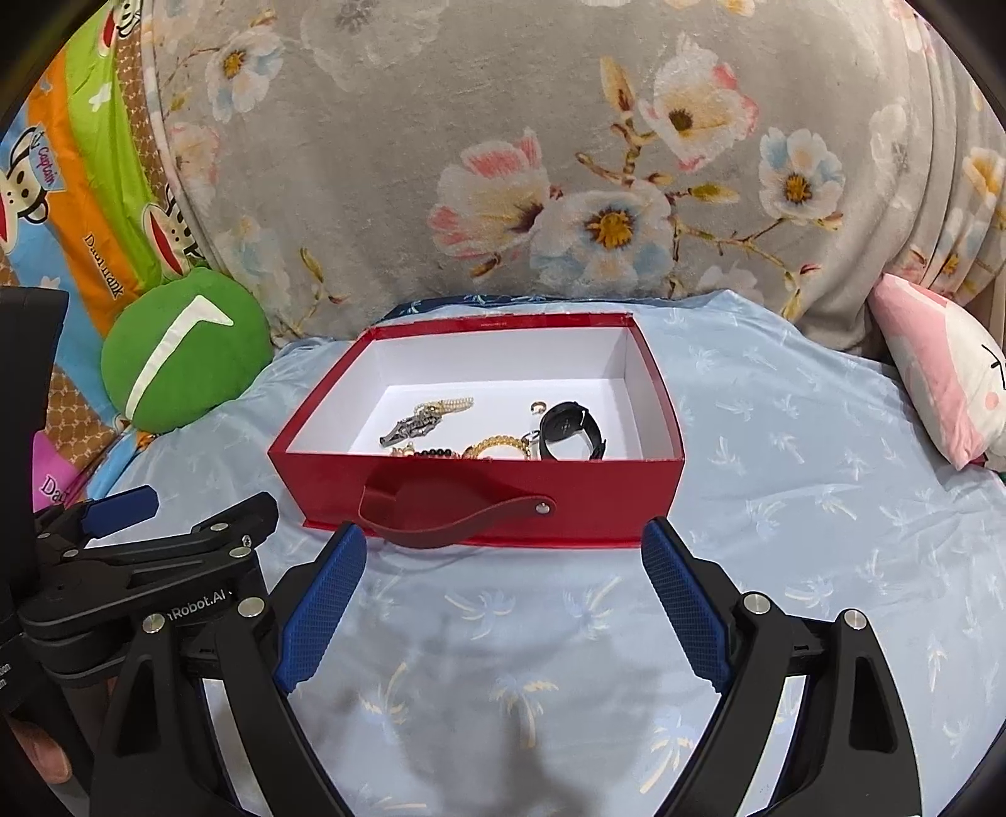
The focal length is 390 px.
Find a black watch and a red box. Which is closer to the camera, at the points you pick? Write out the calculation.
Black watch: at (569, 431), depth ≈ 39.5 cm
Red box: at (477, 491), depth ≈ 27.2 cm
Compare the depths: 27.2 < 39.5
Closer: red box
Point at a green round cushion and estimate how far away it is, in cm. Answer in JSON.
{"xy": [185, 352], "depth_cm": 51.0}
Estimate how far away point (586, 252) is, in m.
0.530
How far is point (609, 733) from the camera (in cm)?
17.5
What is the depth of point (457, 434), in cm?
42.3
